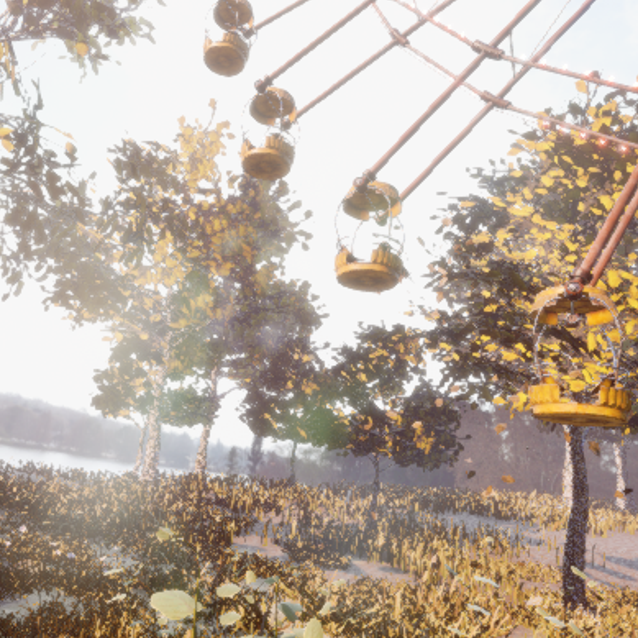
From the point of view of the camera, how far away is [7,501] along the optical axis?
65.8 ft

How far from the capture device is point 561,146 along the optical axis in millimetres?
21460

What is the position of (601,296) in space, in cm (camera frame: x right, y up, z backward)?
(554, 54, -1148)

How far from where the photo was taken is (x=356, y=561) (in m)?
25.5

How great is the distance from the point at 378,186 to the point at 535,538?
29.6m

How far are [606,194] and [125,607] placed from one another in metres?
22.2

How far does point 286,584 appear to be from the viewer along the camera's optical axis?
17991mm

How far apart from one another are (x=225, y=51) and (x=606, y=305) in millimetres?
14925

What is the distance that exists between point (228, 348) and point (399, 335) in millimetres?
23207

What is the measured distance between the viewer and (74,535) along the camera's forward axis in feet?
66.5

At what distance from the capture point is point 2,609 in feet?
43.0

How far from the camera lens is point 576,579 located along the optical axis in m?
21.6

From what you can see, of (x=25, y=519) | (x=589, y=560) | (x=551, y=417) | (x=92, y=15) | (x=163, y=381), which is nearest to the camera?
(x=551, y=417)

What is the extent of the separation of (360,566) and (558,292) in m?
17.6

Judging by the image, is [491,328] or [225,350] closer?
[491,328]

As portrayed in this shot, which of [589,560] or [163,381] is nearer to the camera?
[589,560]

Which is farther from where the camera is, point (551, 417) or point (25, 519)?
point (25, 519)

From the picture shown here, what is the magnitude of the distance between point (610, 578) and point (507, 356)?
14.5 m

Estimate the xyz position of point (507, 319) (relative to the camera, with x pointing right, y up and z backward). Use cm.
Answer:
(669, 12, -2046)

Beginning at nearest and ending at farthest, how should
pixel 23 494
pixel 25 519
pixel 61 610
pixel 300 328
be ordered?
pixel 61 610, pixel 25 519, pixel 23 494, pixel 300 328

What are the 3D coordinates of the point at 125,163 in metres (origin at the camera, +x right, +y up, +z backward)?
(-15.00, 12.05, -37.81)

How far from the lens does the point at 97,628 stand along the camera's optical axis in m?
11.7

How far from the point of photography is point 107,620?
41.7 feet
